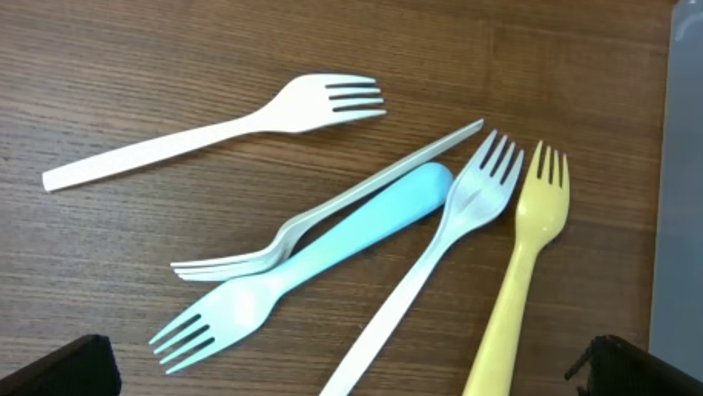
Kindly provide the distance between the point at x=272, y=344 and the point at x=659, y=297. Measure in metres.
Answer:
0.193
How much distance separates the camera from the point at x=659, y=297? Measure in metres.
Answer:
0.250
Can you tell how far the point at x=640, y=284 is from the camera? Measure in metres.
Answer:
0.254
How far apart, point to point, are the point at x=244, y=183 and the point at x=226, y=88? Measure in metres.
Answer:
0.051
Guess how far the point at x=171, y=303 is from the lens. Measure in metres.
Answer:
0.230
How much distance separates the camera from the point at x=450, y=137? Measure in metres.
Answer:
0.258
